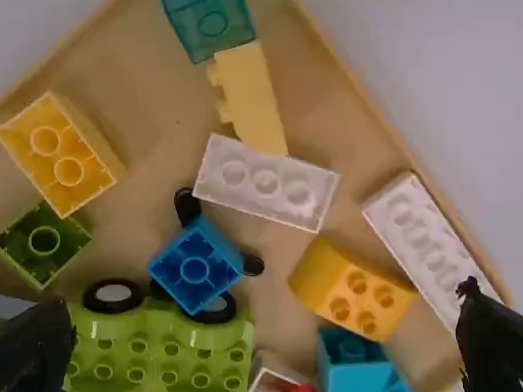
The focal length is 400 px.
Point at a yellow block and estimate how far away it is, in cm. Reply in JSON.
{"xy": [63, 153], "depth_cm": 17.7}
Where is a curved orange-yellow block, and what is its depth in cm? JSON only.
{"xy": [352, 288], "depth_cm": 19.9}
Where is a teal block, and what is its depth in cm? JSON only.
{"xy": [206, 0], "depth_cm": 16.2}
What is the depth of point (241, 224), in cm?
20.8
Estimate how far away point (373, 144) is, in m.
0.202
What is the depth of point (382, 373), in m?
0.195
